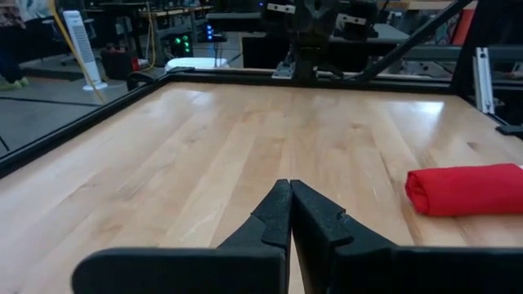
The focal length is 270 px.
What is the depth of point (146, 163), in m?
0.38
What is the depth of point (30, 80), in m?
4.20
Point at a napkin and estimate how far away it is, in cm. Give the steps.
Location: (465, 189)
Endpoints: (463, 166), (465, 215)
Size in the image = √((465 - 463)² + (215 - 166)²) = 49 px
Actual size ≈ 5.5 cm
Distance = focal length × actual size / size in the image = 270 × 5.5 / 49 = 30.3 cm
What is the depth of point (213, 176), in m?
0.35
